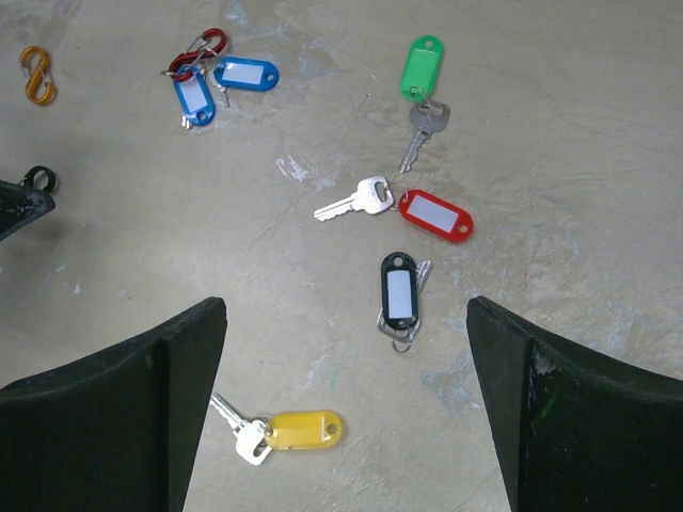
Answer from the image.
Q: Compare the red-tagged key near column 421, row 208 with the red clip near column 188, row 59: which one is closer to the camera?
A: The red-tagged key.
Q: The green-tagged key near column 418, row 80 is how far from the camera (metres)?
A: 0.277 m.
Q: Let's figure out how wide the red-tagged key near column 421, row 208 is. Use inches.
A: 0.8 in.
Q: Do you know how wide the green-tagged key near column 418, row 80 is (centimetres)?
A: 2.3 cm.
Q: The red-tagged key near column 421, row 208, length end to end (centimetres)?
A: 4.9 cm.
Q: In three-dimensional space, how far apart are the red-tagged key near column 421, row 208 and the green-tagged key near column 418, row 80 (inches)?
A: 3.5 in.
